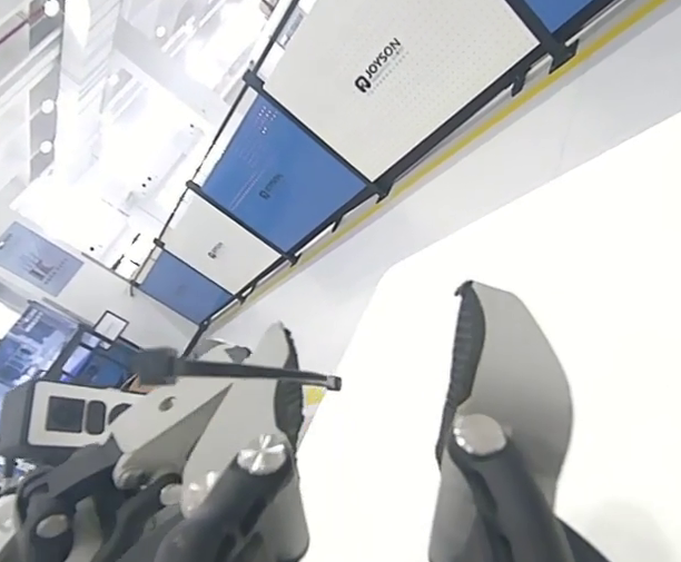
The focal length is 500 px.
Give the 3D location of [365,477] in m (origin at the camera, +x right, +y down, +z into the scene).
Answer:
(0.027, 0.190, 0.457)

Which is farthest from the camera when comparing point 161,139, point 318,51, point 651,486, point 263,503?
point 161,139

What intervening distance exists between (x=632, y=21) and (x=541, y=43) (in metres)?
0.329

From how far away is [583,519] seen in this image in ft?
0.840

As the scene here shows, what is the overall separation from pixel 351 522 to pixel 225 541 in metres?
0.399

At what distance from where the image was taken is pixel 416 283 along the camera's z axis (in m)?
0.605

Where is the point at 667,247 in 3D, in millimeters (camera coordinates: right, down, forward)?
(228, -22, 318)

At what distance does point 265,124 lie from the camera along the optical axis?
287.3cm

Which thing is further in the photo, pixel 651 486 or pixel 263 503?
pixel 651 486

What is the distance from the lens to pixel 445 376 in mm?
445

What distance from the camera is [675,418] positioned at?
0.244 m

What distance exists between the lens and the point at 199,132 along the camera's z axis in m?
5.810

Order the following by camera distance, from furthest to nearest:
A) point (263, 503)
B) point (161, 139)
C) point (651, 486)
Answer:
1. point (161, 139)
2. point (651, 486)
3. point (263, 503)

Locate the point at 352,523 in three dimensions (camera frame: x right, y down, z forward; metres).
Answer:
(0.013, 0.223, 0.433)

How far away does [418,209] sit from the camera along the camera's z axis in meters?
2.328

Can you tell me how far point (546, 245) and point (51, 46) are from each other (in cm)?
588.6

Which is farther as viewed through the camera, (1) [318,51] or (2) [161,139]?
(2) [161,139]

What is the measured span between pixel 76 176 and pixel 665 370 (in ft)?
20.187

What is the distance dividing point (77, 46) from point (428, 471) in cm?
599.9

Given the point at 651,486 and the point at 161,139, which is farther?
the point at 161,139

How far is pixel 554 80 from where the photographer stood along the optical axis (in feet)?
6.130

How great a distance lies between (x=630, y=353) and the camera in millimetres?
293

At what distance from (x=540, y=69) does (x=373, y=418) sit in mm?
1975
